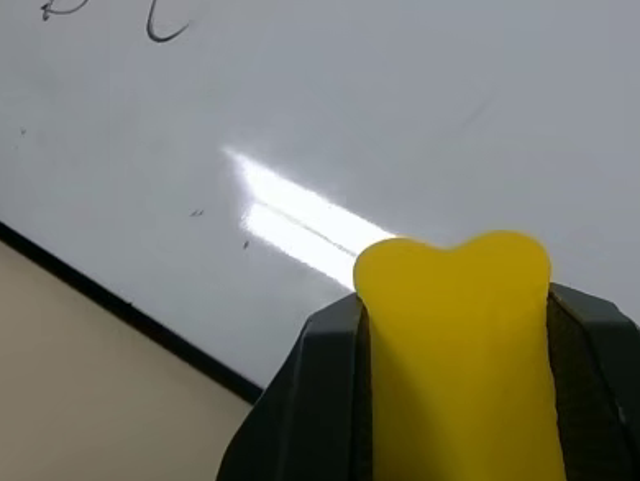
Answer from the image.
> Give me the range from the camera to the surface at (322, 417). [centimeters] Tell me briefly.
From the viewpoint of this photo, the surface at (322, 417) is 7 cm away.
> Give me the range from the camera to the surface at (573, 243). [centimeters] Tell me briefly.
From the viewpoint of this photo, the surface at (573, 243) is 15 cm away.
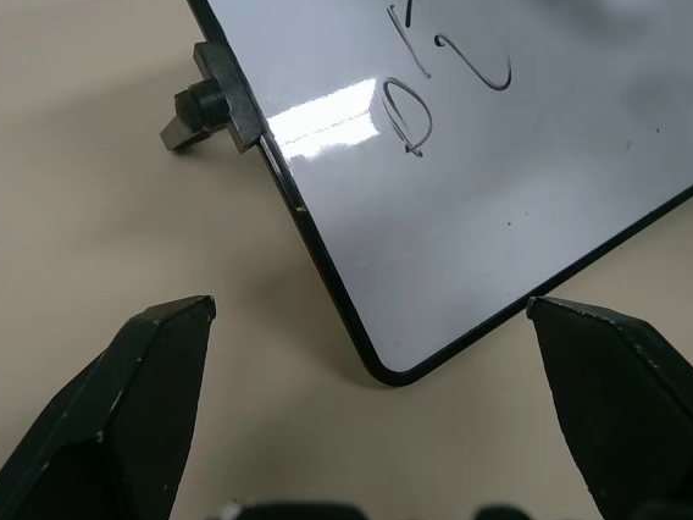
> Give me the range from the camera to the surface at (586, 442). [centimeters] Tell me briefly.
From the viewpoint of this photo, the surface at (586, 442) is 8 cm away.
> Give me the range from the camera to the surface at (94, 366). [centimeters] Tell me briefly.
From the viewpoint of this photo, the surface at (94, 366) is 7 cm away.
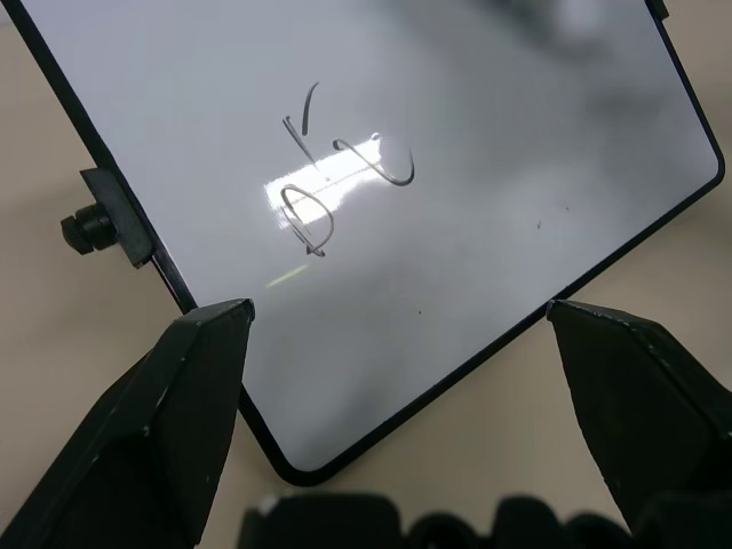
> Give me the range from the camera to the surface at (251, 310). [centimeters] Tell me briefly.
From the viewpoint of this photo, the surface at (251, 310) is 11 cm away.
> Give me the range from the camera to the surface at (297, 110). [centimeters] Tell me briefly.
From the viewpoint of this photo, the surface at (297, 110) is 16 cm away.
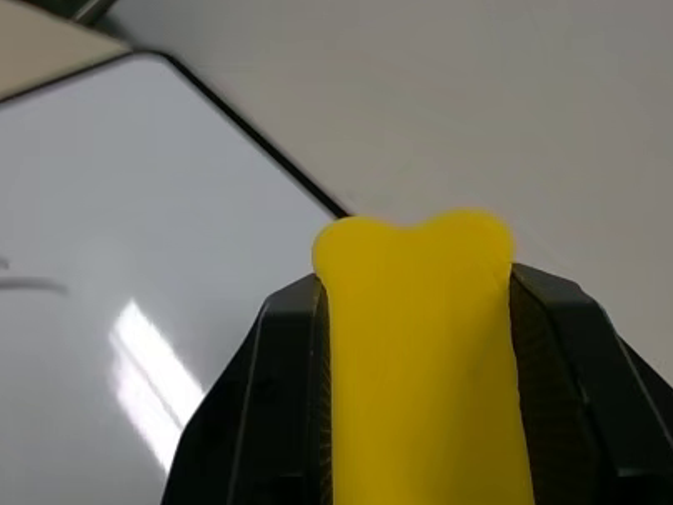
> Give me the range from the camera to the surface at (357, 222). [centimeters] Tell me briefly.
From the viewpoint of this photo, the surface at (357, 222) is 10 cm away.
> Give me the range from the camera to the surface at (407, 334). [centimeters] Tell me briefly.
From the viewpoint of this photo, the surface at (407, 334) is 9 cm away.
